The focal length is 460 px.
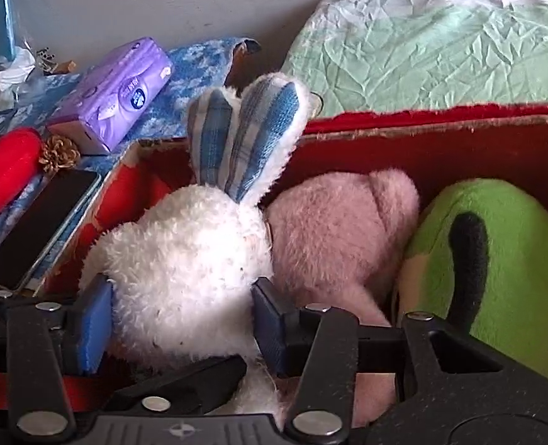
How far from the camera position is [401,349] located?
3.64 inches

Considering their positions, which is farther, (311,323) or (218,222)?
(218,222)

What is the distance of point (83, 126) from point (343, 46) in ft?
1.008

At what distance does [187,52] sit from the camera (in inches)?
25.09

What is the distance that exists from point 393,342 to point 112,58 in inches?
22.62

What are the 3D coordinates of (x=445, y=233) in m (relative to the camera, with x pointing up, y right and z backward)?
(-0.005, 0.059, -0.152)

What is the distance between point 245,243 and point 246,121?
43 mm

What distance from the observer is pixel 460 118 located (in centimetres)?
16.5

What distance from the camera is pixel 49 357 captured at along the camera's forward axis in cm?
7.2

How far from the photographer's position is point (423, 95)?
15.16 inches

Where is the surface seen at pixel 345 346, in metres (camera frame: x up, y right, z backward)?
(-0.024, 0.014, -0.087)

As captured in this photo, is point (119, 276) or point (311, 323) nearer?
point (311, 323)

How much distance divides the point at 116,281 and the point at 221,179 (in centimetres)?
5.1

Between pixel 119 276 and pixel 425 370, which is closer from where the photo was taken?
pixel 425 370

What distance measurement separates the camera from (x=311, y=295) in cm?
16.3

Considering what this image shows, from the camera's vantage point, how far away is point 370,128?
0.178 m

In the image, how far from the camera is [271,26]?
670 mm

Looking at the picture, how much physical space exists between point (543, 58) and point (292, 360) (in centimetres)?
39.5

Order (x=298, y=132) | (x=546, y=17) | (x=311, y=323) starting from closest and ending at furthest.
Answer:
(x=311, y=323) → (x=298, y=132) → (x=546, y=17)

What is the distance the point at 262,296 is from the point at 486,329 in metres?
0.070

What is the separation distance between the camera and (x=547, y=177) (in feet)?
0.526

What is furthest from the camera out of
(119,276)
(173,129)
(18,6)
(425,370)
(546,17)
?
(18,6)

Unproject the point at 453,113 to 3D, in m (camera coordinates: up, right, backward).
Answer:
(0.039, 0.070, -0.168)
